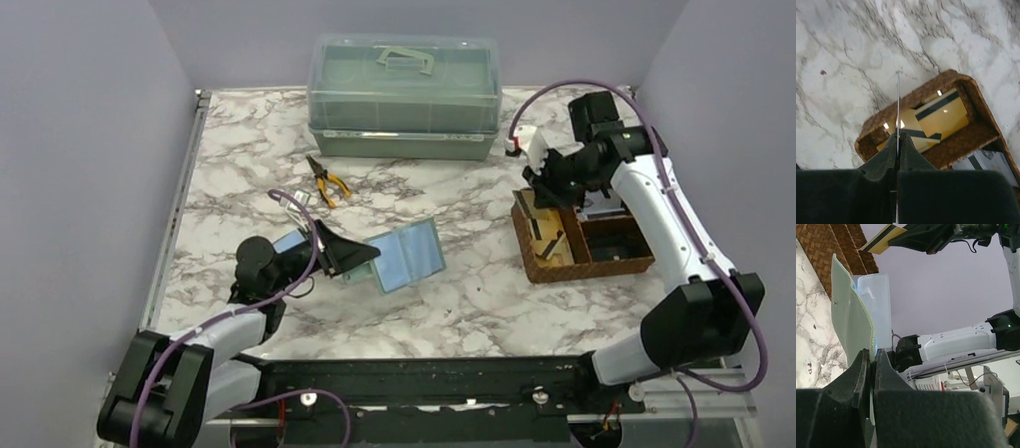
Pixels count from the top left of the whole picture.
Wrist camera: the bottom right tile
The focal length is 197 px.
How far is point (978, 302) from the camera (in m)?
0.783
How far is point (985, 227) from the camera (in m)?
0.361
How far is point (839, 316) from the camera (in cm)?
20.7
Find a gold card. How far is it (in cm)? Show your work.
Location: (883, 238)
Edges: (869, 252), (898, 226)
Apparent size = √((898 - 869)² + (252 - 226)²) = 39 px
True size ≈ 7.5 cm
Depth = focal length · true size / apparent size = 197 · 7.5 / 39 = 37.9 cm
